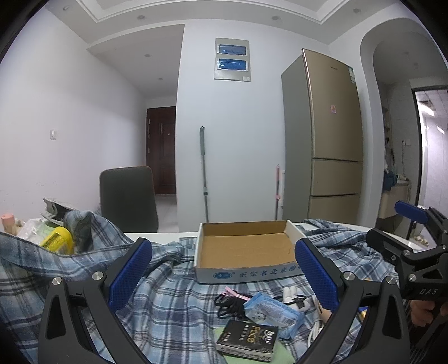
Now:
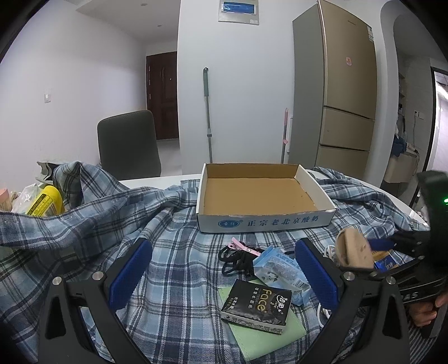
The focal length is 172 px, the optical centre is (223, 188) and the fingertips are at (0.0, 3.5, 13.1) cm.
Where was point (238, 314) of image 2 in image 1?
[231, 345]
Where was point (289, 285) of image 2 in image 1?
[276, 322]
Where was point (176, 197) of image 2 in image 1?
[176, 252]
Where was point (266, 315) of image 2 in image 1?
[255, 346]
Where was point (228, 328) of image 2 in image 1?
[222, 358]
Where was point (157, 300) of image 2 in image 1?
[159, 336]
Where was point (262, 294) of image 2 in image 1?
[252, 330]
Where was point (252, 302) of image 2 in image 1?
[243, 336]
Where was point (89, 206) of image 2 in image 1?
[99, 252]
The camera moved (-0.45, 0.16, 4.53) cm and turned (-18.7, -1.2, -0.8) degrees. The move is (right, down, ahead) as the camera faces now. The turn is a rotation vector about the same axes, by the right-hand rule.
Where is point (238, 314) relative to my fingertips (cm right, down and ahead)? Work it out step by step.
In image 1: (231, 345)
Lens distortion: too large to triangulate
Depth by eye ~ 12.9 cm
Right of the camera ~ 1.4 cm
Down from the camera ~ 11.7 cm
From the fingertips = (right, down, depth) - fingertips = (1.4, 11.7, 12.9) - (0.0, 3.5, 13.1) = (1.4, 8.2, -0.2) cm
Is that point where the fingertips would close? no
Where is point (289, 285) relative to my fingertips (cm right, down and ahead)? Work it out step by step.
In image 1: (276, 322)
Lens distortion: too large to triangulate
Depth by eye ~ 15.8 cm
Right of the camera ~ 7.2 cm
Down from the camera ~ 10.6 cm
From the fingertips = (right, down, depth) - fingertips = (7.2, 10.6, 15.8) - (0.0, 3.5, 13.1) = (7.2, 7.1, 2.7) cm
Is that point where the fingertips would close? no
